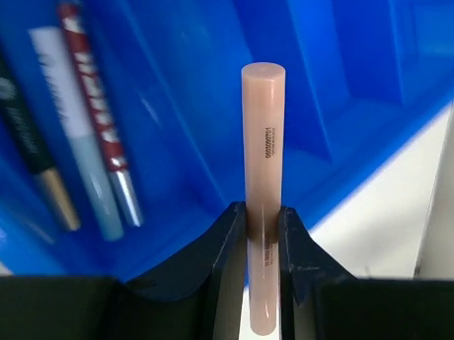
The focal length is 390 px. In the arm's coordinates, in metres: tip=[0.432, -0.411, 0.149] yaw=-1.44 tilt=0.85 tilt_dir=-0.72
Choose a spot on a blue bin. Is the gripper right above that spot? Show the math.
Blue bin: at (373, 18)
Going straight down, the gripper lands at: (137, 141)
Offset right in the image: about 0.163 m
Offset up in the image: about 0.071 m
Image right, in the arm's axes = (cos(yaw), sin(yaw)) = (cos(-1.44), sin(-1.44)) = (0.130, -0.991)
Image up, in the arm's axes = (-sin(yaw), cos(yaw)) = (0.991, 0.130)
Move = offset right * image right + offset up * image up = 0.163 * (0.130, -0.991) + 0.071 * (0.991, 0.130) = (0.092, -0.152) m
Target = tip + move = (0.432, -0.411) + (0.092, -0.152) = (0.524, -0.563) m
Length of the move = sqrt(0.092^2 + (-0.152)^2) = 0.178 m
Lined up (within 0.02 m)? 0.178 >= 0.02, so no
